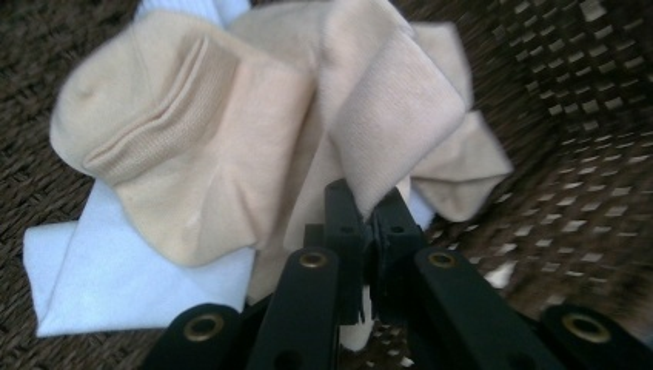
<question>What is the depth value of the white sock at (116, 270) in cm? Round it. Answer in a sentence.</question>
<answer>Relative to the camera, the white sock at (116, 270) sits at a depth of 15 centimetres.</answer>
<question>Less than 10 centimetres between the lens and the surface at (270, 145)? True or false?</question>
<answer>false</answer>
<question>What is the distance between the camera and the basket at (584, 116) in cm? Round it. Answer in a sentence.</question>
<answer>The image puts the basket at (584, 116) at a depth of 21 centimetres.</answer>
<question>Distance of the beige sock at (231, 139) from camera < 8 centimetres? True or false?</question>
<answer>false</answer>
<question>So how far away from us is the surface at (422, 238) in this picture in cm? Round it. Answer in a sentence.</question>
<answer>In this image, the depth of the surface at (422, 238) is roughly 8 centimetres.</answer>
